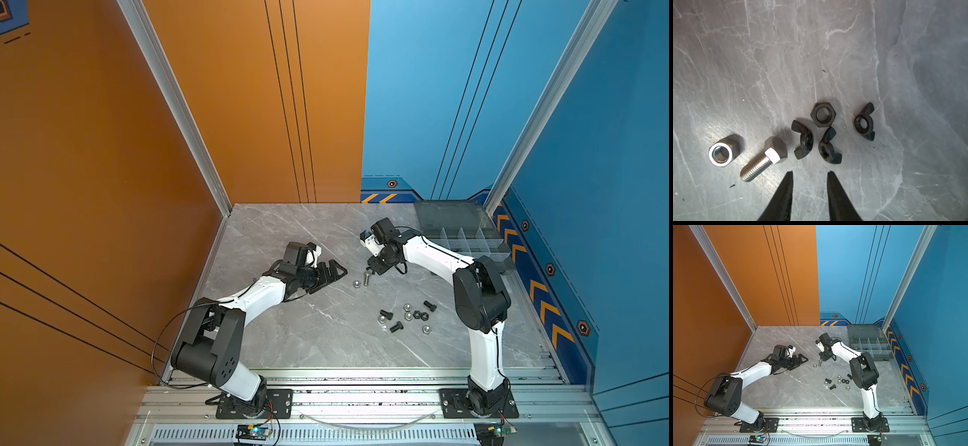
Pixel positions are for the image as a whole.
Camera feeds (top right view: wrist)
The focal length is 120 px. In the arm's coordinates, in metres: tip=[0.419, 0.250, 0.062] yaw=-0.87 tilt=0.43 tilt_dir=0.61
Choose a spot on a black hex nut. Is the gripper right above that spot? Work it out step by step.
Black hex nut: pixel (823, 114)
Going straight down, the gripper lands at: (807, 156)
Error right in the image ≈ 0.019 m
Error up in the image ≈ 0.041 m
Image right, in the arm's axes = (cos(yaw), sin(yaw)) = (cos(-0.87), sin(-0.87)) = (0.645, -0.764)
Image up, in the arm's axes = (-sin(yaw), cos(yaw)) = (0.764, 0.645)
Move = error right · image right + error up · image up = 0.019 · (0.645, -0.764) + 0.041 · (0.764, 0.645) = (0.044, 0.012) m
New position = tip + move = (0.419, 0.250) + (0.044, 0.012) = (0.463, 0.262) m
Distance to move = √(0.044² + 0.012²) = 0.046 m
Lined up (within 0.02 m)? 0.046 ≥ 0.02, so no
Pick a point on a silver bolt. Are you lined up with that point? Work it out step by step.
Silver bolt: pixel (760, 162)
Going straight down, the gripper lands at: (807, 156)
Error right in the image ≈ -0.047 m
Error up in the image ≈ -0.001 m
Image right, in the arm's axes = (cos(yaw), sin(yaw)) = (cos(-0.87), sin(-0.87)) = (0.645, -0.764)
Image up, in the arm's axes = (-sin(yaw), cos(yaw)) = (0.764, 0.645)
Move = error right · image right + error up · image up = -0.047 · (0.645, -0.764) + (-0.001) · (0.764, 0.645) = (-0.031, 0.035) m
New position = tip + move = (0.419, 0.250) + (-0.031, 0.035) = (0.388, 0.285) m
Distance to move = √((-0.031)² + 0.035²) = 0.047 m
Lined up (within 0.02 m)? 0.047 ≥ 0.02, so no
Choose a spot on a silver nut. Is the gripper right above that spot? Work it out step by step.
Silver nut: pixel (721, 153)
Going straight down, the gripper lands at: (807, 156)
Error right in the image ≈ -0.088 m
Error up in the image ≈ 0.006 m
Image right, in the arm's axes = (cos(yaw), sin(yaw)) = (cos(-0.87), sin(-0.87)) = (0.645, -0.764)
Image up, in the arm's axes = (-sin(yaw), cos(yaw)) = (0.764, 0.645)
Move = error right · image right + error up · image up = -0.088 · (0.645, -0.764) + 0.006 · (0.764, 0.645) = (-0.052, 0.071) m
New position = tip + move = (0.419, 0.250) + (-0.052, 0.071) = (0.367, 0.321) m
Distance to move = √((-0.052)² + 0.071²) = 0.088 m
Lined up (within 0.02 m)? 0.088 ≥ 0.02, so no
